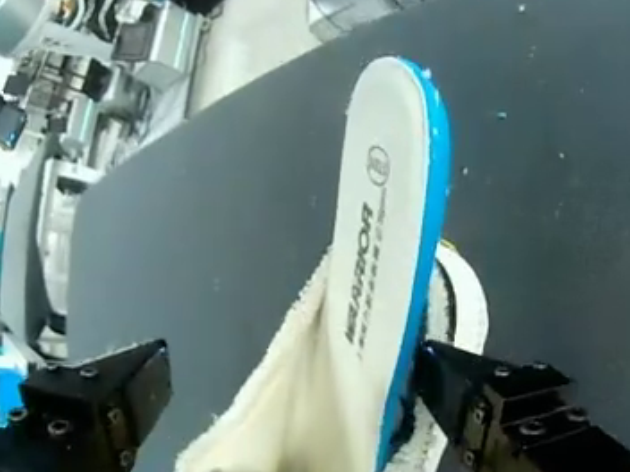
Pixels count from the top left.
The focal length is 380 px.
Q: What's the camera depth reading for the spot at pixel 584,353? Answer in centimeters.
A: The depth is 12.7 centimeters.
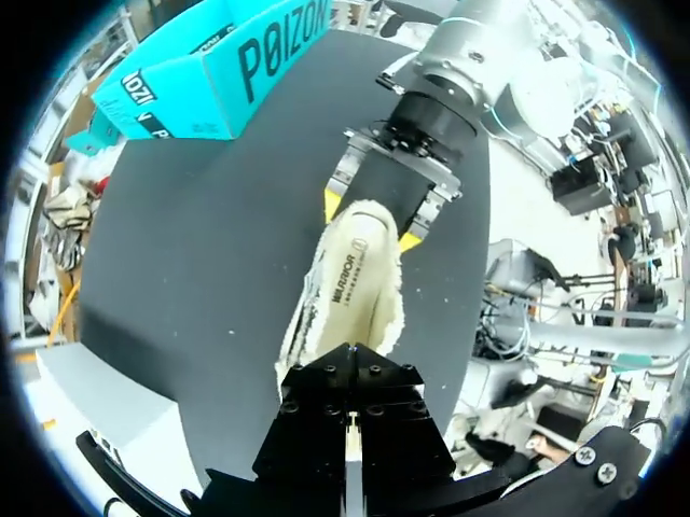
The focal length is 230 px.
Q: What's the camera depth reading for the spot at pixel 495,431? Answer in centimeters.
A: The depth is 104.9 centimeters.
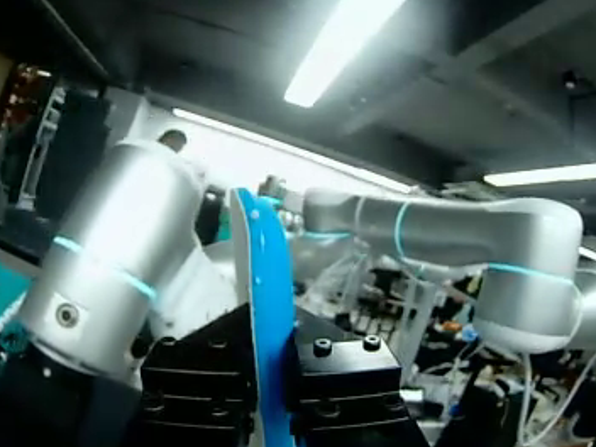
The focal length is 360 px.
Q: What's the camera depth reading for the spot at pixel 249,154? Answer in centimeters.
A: The depth is 474.7 centimeters.
